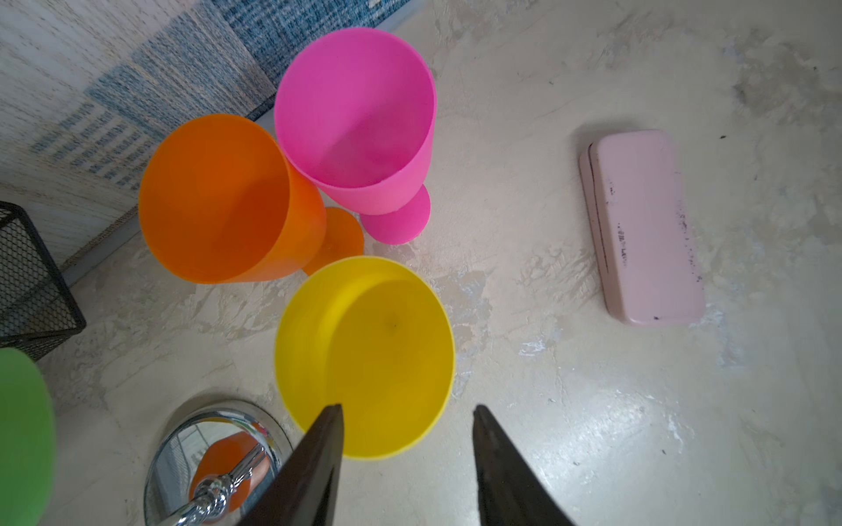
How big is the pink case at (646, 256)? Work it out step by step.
Physical span ≈ 16.4 cm
Endpoints: (622, 133), (660, 325)
Apparent span = √((660 − 622)² + (325 − 133)²) = 196 px
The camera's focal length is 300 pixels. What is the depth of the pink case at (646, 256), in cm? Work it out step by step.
Depth = focal length × physical span ÷ apparent span = 300 × 16.4 ÷ 196 = 25.1 cm
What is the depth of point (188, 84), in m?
0.286
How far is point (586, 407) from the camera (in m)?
0.274
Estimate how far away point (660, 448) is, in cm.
26.5
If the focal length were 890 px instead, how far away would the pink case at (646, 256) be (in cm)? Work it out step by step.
Depth = focal length × physical span ÷ apparent span = 890 × 16.4 ÷ 196 = 74.5 cm
